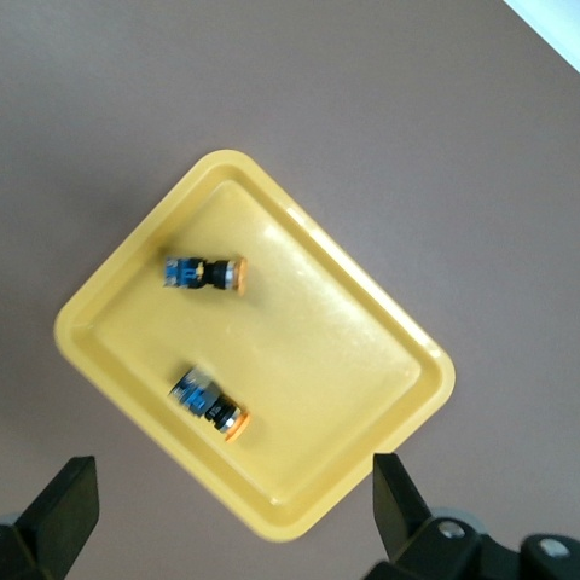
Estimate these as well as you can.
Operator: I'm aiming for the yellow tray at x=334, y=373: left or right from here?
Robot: Right, no doubt.
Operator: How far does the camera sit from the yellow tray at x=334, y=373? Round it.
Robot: About 48 cm from the camera.
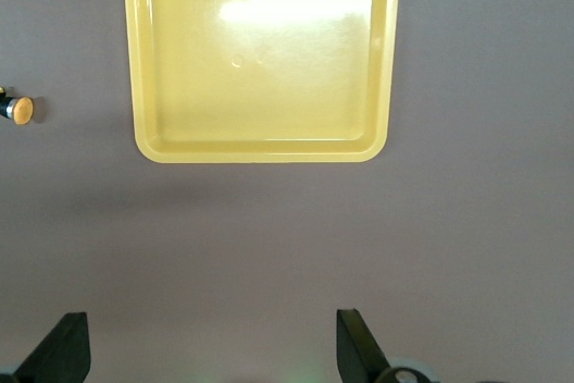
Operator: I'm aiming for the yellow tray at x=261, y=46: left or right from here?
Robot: Right, no doubt.
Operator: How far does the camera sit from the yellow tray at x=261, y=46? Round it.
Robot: About 55 cm from the camera.
